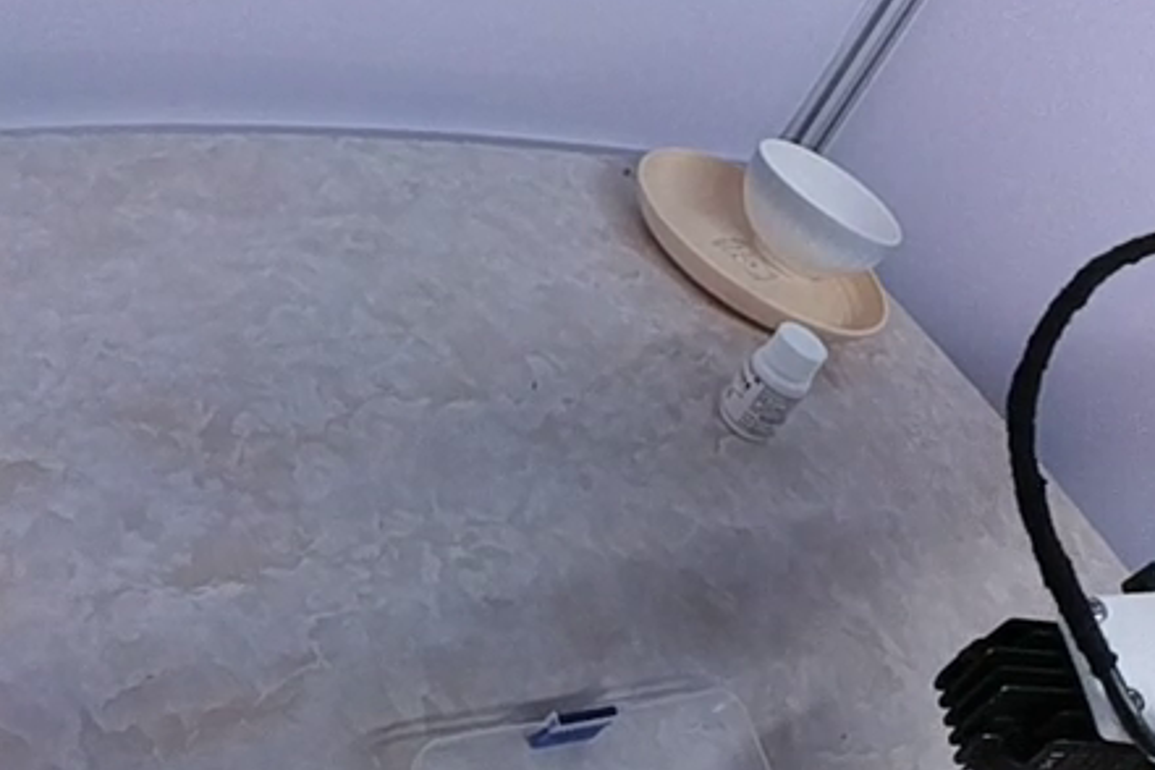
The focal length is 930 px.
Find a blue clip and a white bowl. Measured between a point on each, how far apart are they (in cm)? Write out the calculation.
Blue clip: at (567, 726), depth ≈ 29.8 cm
White bowl: at (818, 218), depth ≈ 57.3 cm
Offset in the image plane ≈ 29.4 cm
Depth offset = 57.3 − 29.8 = 27.5 cm
Total distance = √(offset in the image plane² + depth offset²) = √(29.4² + 27.5²) = 40.3 cm
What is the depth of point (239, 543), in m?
0.30
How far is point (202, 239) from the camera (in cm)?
39.8
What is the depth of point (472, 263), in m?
0.48
